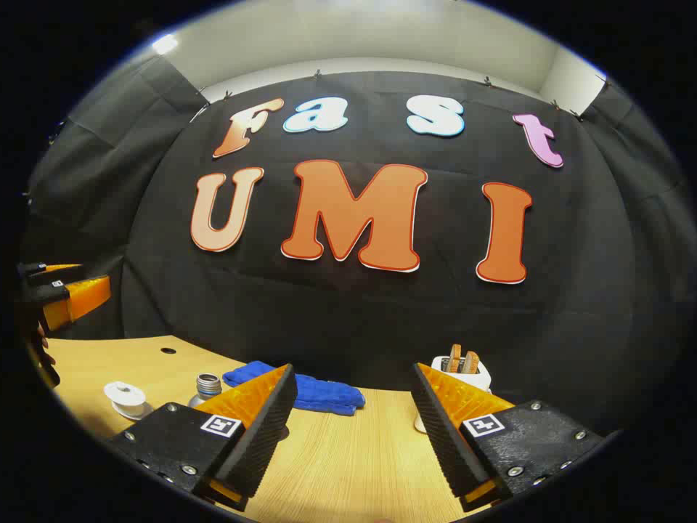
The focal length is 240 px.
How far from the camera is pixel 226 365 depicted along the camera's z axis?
0.552m

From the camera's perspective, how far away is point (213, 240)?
0.624 metres

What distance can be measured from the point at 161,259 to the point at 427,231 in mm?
904

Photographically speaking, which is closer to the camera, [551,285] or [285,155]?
[551,285]

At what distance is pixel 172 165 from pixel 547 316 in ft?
4.899

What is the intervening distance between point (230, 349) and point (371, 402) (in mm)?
445

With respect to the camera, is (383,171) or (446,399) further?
(383,171)

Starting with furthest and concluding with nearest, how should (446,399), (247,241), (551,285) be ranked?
(247,241)
(551,285)
(446,399)

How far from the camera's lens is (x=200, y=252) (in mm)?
640

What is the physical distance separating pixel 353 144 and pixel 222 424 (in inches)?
26.72

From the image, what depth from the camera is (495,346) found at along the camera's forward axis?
1.463ft

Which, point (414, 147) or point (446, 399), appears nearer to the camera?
point (446, 399)

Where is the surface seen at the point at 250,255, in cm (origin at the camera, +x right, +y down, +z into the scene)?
(-26.6, -2.0, 59.7)

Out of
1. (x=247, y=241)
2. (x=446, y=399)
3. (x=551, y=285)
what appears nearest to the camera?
(x=446, y=399)

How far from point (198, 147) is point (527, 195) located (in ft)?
3.897

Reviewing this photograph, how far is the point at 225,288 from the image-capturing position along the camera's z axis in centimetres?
60.9

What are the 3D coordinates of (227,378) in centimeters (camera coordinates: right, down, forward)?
(-29.5, 31.9, 44.5)

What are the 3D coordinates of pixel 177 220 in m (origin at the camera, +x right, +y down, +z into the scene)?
(-0.622, -0.174, 0.673)

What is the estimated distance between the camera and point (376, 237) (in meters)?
0.526

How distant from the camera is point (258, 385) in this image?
0.108 metres

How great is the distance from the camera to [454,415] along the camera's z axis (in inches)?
2.96

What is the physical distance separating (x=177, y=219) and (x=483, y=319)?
1016 mm

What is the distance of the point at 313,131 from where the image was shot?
614 mm
